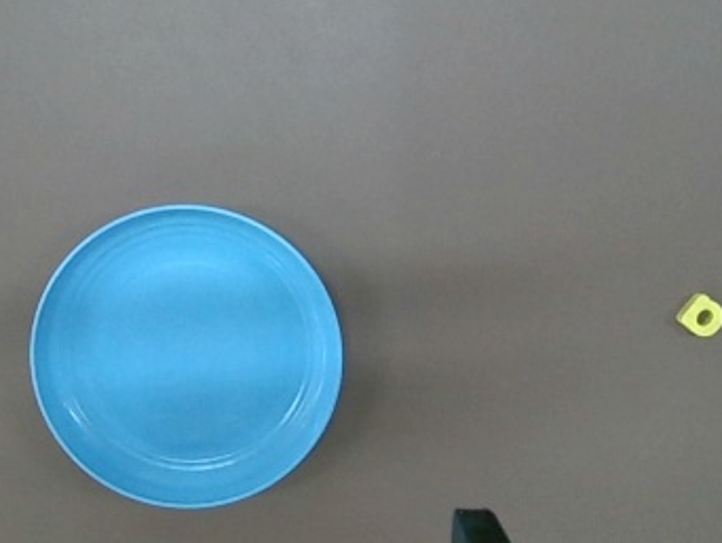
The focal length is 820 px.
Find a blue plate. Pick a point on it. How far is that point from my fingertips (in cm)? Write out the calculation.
Where the fingertips would meet: at (212, 527), depth ≈ 16.4 cm
Blue plate: at (184, 356), depth ≈ 53.9 cm
Ahead = object depth - fingertip depth = 53.9 - 16.4 = 37.5 cm
Right of the fingertips ≈ -4.2 cm
Down from the fingertips ≈ 2.8 cm
Straight-line distance = sqrt(ahead^2 + right^2 + down^2) = sqrt(37.5^2 + (-4.2)^2 + 2.8^2) = 37.8 cm
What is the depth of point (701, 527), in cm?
55.5
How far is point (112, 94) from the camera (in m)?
0.522
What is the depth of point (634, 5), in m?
0.515
